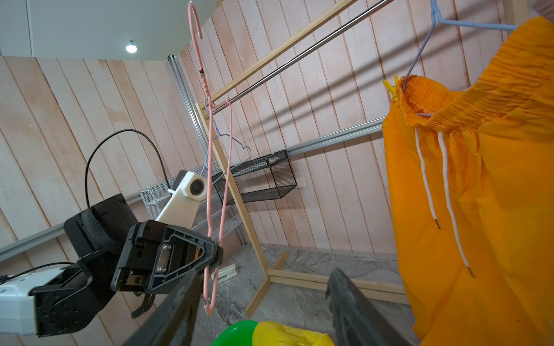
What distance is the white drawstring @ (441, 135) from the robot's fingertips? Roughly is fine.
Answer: Around 13in
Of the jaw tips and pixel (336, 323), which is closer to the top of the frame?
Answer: The jaw tips
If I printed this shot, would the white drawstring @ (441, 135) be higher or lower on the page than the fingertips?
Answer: Higher
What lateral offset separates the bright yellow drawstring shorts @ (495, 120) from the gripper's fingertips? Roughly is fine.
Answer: 10in right
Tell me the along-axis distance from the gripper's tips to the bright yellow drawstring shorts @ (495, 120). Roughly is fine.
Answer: Around 6in
